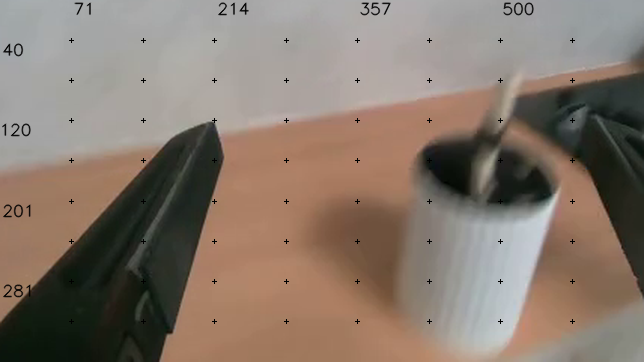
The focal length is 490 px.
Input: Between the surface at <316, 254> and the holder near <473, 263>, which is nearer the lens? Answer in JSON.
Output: {"value": "holder near <473, 263>"}
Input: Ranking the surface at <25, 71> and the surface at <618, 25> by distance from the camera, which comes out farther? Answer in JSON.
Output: {"value": "surface at <618, 25>"}
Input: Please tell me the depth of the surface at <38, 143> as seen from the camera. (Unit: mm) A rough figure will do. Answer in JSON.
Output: {"value_mm": 851}
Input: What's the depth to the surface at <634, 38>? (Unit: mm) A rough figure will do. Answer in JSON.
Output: {"value_mm": 1307}
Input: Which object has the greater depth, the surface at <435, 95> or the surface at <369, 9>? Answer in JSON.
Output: {"value": "surface at <435, 95>"}
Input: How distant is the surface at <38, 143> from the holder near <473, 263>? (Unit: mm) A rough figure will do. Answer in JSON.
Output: {"value_mm": 734}
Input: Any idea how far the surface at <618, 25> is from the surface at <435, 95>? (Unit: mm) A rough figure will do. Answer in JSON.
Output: {"value_mm": 607}
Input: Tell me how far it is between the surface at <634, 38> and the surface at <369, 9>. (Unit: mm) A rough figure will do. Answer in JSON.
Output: {"value_mm": 890}
